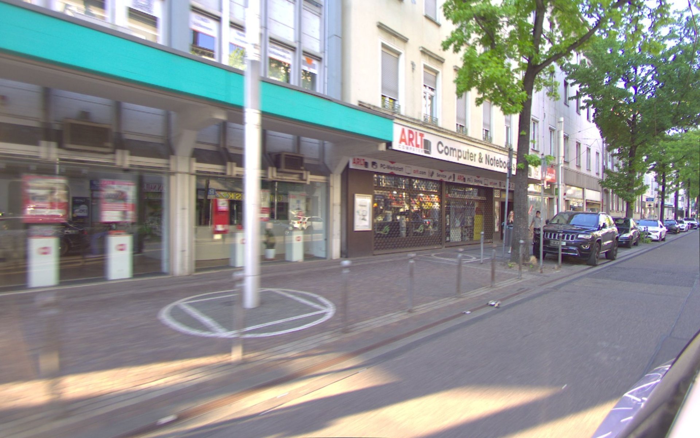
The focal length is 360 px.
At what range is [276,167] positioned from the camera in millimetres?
10061

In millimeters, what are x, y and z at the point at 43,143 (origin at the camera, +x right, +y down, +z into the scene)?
(-5364, -1211, 6432)

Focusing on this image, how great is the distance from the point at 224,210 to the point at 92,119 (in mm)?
9333

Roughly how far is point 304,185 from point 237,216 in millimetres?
2409

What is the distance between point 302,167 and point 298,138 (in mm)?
1090

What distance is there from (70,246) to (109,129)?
2364 mm

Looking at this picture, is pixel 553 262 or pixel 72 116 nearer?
pixel 72 116

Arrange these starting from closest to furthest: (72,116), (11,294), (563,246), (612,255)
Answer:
(11,294)
(72,116)
(563,246)
(612,255)

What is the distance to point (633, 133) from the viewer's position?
2271 centimetres

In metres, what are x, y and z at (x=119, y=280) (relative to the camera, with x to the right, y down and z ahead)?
(-4.55, 1.28, 7.30)

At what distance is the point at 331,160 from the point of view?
1136 cm

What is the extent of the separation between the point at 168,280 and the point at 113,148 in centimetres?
282

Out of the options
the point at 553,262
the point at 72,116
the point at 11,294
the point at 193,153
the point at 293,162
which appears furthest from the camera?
the point at 553,262

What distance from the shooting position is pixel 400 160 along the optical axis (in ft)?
42.8

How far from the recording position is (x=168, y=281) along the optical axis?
7399mm

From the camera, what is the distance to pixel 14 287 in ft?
21.2

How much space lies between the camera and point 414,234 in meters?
14.2

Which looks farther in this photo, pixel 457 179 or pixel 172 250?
pixel 457 179

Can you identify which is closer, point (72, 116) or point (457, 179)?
point (72, 116)

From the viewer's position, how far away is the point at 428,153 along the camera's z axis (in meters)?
11.5

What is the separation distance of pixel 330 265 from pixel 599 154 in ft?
116

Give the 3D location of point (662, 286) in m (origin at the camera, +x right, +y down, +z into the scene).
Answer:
(6.91, 1.49, 7.88)

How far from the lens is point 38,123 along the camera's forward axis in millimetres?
6869
